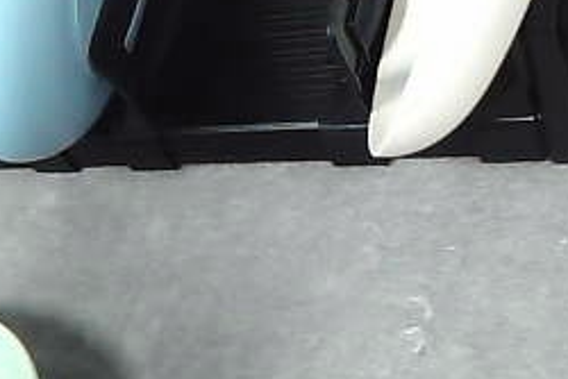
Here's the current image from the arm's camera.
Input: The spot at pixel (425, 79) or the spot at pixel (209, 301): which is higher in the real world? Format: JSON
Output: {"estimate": "spot at pixel (425, 79)"}
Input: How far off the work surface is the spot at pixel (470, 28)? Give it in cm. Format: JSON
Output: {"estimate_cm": 11.8}
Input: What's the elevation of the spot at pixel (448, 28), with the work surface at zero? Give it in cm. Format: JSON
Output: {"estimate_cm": 12.0}
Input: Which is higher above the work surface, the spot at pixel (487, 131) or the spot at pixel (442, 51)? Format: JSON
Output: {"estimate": "spot at pixel (442, 51)"}
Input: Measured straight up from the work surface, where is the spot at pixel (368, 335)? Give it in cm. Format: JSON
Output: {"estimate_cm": 0.0}
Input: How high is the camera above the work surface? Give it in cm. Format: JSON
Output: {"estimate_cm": 32.8}
